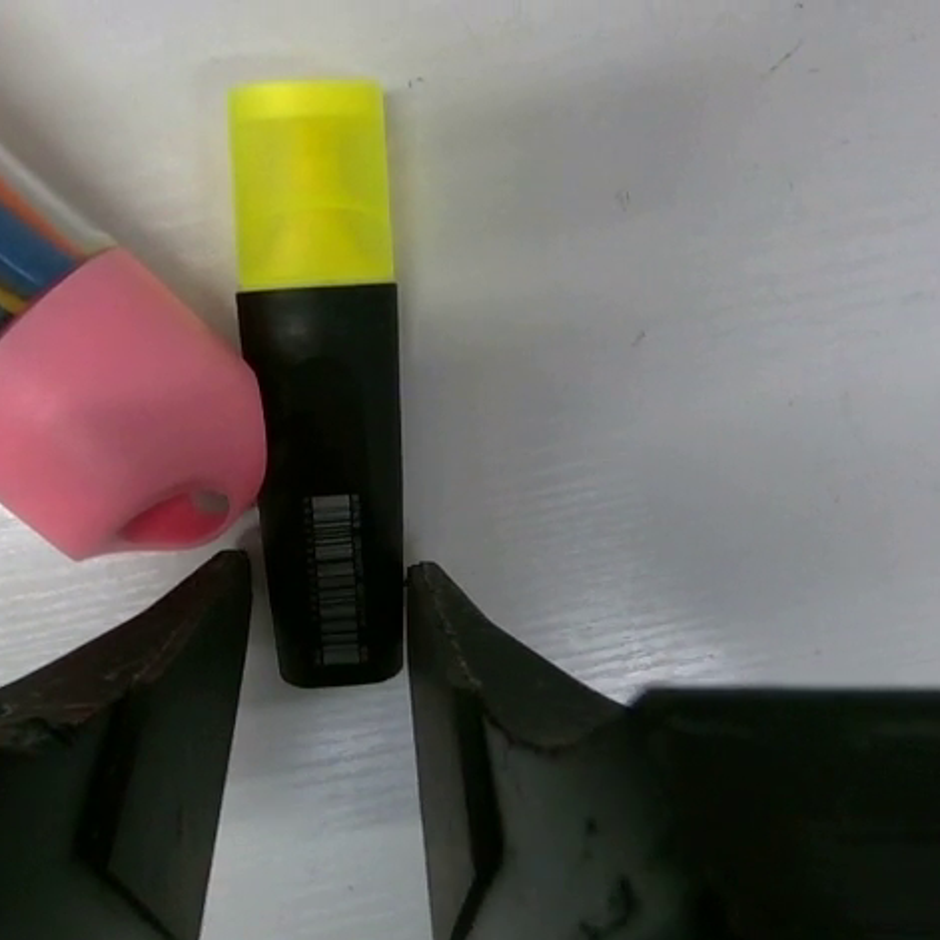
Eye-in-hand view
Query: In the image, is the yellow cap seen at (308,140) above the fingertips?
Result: yes
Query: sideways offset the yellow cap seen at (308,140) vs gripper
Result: left: 0.2 cm
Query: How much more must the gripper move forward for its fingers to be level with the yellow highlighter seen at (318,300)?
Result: 2.3 cm
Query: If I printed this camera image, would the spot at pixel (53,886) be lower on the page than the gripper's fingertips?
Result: yes
